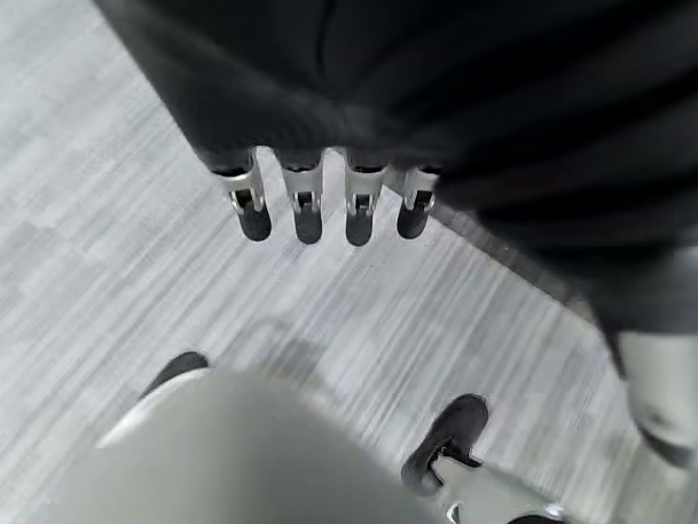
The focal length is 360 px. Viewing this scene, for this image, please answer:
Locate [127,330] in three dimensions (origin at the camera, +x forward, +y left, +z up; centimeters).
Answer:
(57.6, 35.8, -11.2)

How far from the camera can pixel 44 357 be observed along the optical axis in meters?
0.552

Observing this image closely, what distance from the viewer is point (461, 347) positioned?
63.7 cm

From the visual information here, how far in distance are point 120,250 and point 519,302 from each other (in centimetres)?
71.5

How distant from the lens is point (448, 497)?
41.9cm

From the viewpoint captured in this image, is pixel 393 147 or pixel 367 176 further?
pixel 367 176

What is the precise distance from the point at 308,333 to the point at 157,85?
547mm

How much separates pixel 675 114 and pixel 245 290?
60.0 cm

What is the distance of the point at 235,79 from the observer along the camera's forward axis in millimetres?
81

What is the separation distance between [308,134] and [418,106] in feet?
0.112

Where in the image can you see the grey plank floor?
(103, 276)

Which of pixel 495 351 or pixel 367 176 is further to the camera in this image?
pixel 495 351

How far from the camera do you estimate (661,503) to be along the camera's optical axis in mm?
628

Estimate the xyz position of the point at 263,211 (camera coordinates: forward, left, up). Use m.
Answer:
(0.167, 0.040, 0.023)

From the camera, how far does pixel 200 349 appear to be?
583mm

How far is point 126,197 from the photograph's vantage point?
62.5 cm

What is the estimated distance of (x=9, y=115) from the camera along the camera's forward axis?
25.01 inches

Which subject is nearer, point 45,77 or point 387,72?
point 387,72
